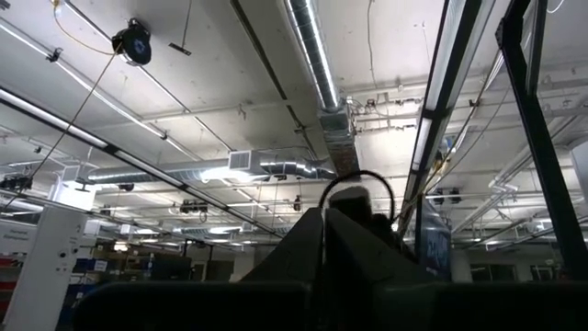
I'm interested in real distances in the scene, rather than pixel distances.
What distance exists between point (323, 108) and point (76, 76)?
2048 mm

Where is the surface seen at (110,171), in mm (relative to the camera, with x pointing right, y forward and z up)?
(-2454, 3897, -41)

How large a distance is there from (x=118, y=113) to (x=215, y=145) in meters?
1.018

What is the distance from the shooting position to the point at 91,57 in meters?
2.277

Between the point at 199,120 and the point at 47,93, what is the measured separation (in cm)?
130.9

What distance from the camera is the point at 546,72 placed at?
232.5 cm

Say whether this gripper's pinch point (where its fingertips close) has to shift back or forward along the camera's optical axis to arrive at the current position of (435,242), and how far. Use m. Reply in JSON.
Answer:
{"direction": "forward", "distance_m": 0.931}

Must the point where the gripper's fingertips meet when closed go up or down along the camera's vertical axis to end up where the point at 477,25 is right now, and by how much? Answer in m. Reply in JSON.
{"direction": "up", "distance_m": 0.657}

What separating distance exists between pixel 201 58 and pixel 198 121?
86.3 cm

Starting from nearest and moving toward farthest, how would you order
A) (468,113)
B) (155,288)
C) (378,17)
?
1. (155,288)
2. (378,17)
3. (468,113)

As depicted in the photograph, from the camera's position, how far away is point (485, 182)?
396.8 cm

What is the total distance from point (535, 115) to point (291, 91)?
2.132 meters

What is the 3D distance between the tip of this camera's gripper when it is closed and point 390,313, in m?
0.060

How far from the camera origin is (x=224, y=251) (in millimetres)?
4787

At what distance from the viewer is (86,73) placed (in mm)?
2413

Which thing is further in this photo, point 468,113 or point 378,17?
point 468,113

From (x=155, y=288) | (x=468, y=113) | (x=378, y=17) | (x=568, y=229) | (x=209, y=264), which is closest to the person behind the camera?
(x=155, y=288)

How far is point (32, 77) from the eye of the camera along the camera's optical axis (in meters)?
2.455

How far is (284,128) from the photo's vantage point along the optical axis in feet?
10.283

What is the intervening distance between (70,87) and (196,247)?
302.9cm

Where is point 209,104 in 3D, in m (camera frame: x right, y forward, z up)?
(-0.828, 2.807, 0.604)

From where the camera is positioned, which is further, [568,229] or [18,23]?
[18,23]

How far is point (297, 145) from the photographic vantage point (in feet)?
11.255

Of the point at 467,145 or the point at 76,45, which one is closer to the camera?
the point at 76,45

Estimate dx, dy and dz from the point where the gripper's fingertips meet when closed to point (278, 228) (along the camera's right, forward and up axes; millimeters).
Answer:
(-315, 4992, -1009)

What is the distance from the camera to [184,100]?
2757 mm

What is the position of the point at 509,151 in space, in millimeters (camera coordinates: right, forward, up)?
(2360, 3269, 190)
